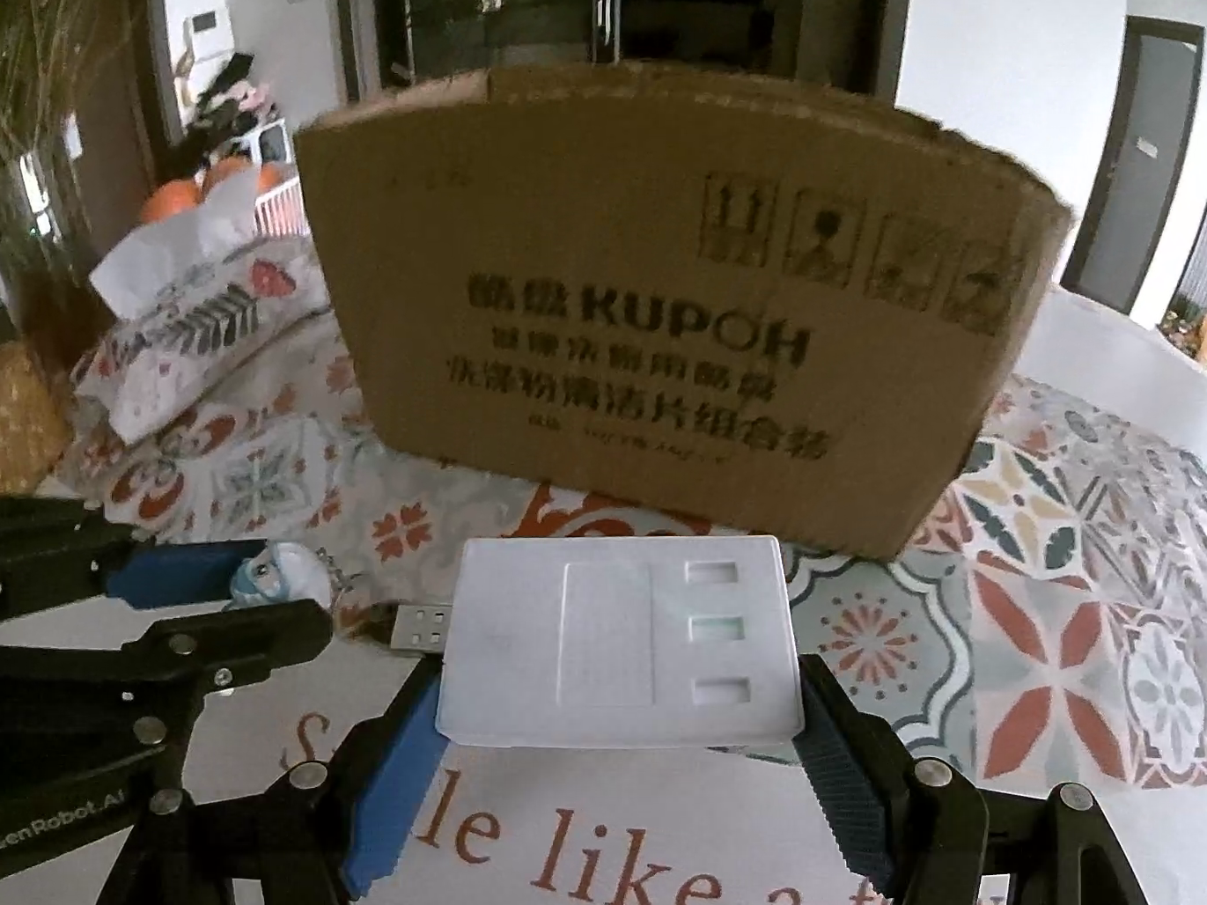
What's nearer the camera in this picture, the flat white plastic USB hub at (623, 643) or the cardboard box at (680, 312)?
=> the flat white plastic USB hub
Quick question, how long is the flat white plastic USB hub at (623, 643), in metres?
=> 0.073 metres
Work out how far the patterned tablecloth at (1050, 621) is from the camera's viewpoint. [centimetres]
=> 17.8 centimetres
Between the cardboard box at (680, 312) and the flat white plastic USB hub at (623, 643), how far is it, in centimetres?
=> 9.0 centimetres
